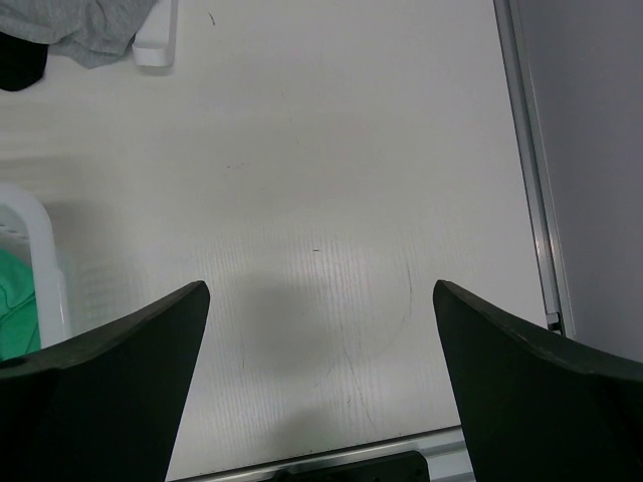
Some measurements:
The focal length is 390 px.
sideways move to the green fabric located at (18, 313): 23.0 centimetres to the left
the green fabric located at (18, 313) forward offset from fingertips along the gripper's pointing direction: 6.6 centimetres
